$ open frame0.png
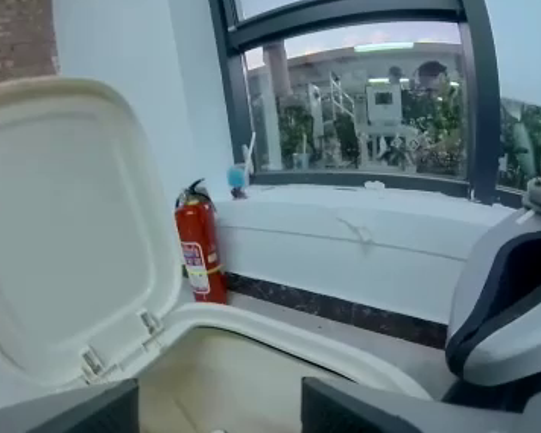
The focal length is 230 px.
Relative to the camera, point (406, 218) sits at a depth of 58.1cm.
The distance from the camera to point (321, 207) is 68.4cm.
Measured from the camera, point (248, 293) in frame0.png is 90.5cm away.
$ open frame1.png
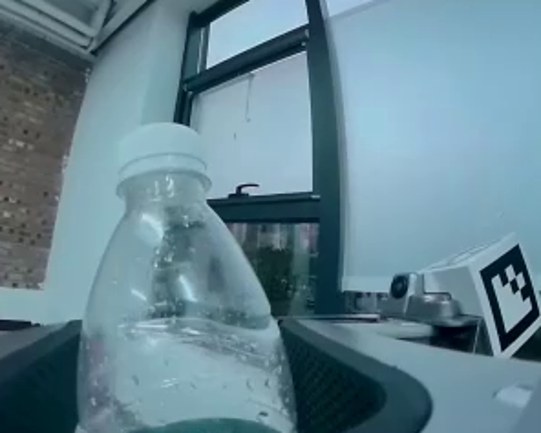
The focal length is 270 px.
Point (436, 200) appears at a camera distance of 97.7cm.
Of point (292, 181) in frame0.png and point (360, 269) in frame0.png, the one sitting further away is point (292, 181) in frame0.png.
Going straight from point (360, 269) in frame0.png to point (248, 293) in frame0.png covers 45.8cm.
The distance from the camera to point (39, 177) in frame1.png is 169.5cm.
